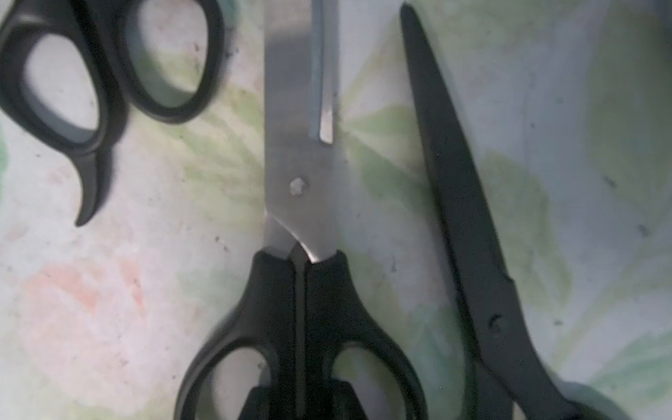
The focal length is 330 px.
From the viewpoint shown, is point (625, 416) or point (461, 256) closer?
point (461, 256)

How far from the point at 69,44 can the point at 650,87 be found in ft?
0.476

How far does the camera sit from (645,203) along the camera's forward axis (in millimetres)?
100

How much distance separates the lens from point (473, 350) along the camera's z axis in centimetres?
9.5

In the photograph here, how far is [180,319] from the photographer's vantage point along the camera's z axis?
0.089m

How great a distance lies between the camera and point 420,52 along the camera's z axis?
0.082 m

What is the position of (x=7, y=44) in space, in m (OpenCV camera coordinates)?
(-0.075, -0.035, 0.066)

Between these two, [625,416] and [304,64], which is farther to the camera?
[625,416]

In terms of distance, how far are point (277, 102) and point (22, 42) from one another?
6.1 cm

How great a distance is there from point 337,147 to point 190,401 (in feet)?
0.231

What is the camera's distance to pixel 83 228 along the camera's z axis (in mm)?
81

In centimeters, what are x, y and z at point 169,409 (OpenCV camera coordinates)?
(-5.0, 5.6, 9.3)

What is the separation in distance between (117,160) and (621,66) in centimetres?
12.9

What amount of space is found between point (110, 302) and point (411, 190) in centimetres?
8.8

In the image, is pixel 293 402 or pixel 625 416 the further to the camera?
pixel 625 416

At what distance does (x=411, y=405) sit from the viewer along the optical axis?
8.9 centimetres

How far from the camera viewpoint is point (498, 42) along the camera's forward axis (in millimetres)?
87

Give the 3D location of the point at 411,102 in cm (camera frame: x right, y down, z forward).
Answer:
(1.8, -2.5, 8.7)

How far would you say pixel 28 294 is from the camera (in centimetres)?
8.1

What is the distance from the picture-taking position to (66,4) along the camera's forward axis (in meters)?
0.065

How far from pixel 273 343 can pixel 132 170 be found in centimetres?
5.5
